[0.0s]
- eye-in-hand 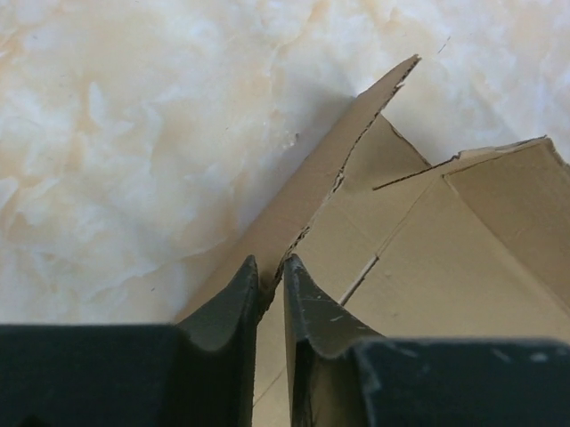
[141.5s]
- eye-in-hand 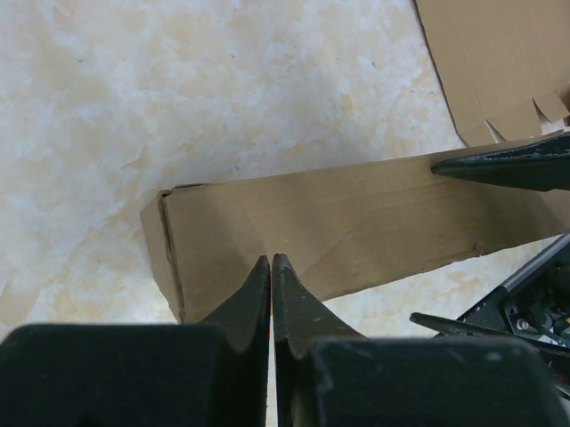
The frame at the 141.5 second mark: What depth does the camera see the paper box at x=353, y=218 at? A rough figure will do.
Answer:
Its depth is about 18 cm.
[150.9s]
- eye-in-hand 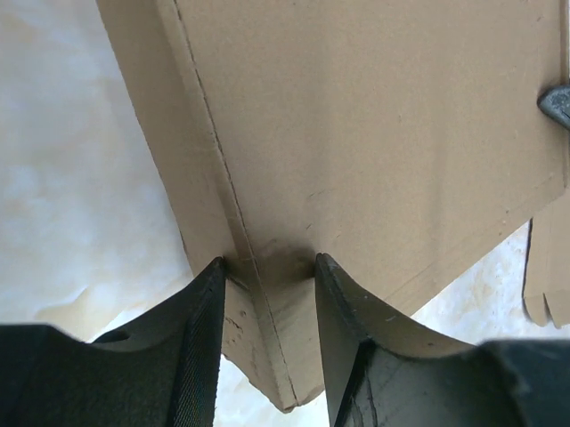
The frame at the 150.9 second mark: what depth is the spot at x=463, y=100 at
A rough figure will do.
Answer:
It's roughly 20 cm from the lens.
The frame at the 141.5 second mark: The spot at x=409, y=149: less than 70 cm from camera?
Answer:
yes
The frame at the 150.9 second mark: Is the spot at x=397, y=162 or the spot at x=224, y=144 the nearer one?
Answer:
Going with the spot at x=224, y=144.
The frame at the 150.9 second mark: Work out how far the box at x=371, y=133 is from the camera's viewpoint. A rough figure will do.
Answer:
Estimated at 16 cm.
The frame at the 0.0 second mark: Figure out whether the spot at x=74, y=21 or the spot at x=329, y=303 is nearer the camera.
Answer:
Going with the spot at x=329, y=303.
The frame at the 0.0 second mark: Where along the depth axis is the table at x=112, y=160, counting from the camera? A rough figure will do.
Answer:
It's about 18 cm away.
